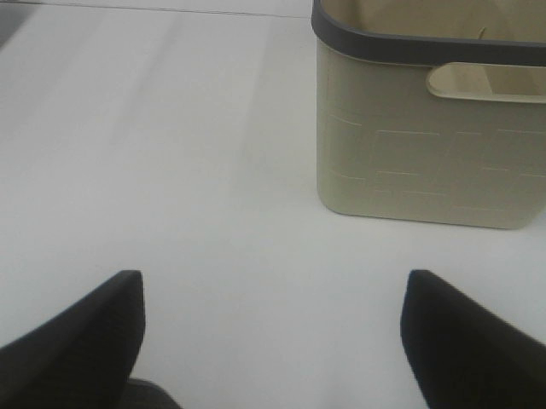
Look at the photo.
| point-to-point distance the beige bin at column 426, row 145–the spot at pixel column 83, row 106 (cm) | 42.6 |
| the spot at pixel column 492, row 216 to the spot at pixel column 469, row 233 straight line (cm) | 3.1 |
